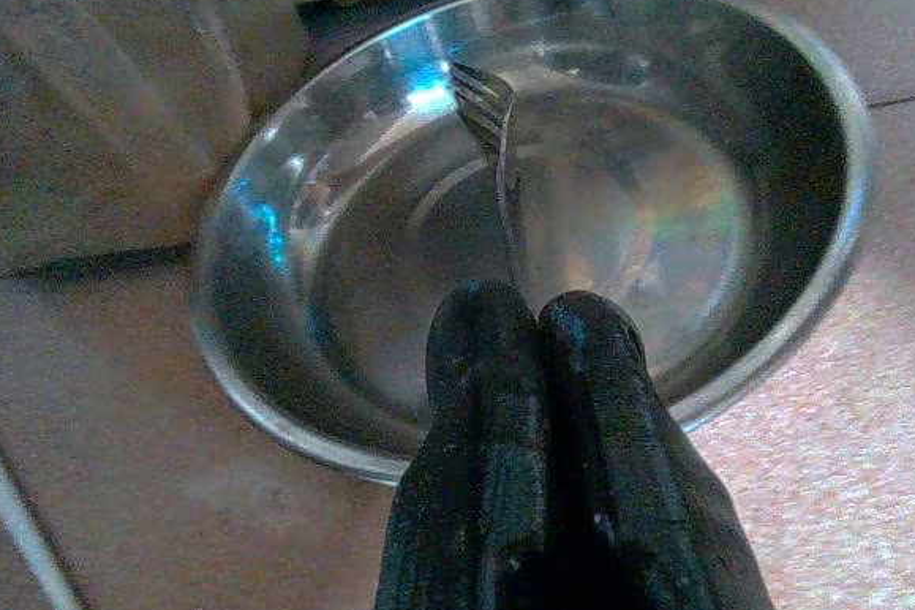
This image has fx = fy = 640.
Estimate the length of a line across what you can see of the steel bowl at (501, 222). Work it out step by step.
Physical size ≈ 16.2 cm
Edges: (193, 283), (869, 150)
Apparent size = √((869 - 193)² + (283 - 150)²) = 689 px
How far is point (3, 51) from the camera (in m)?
0.14
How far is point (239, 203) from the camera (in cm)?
18.0
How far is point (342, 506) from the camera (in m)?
0.15
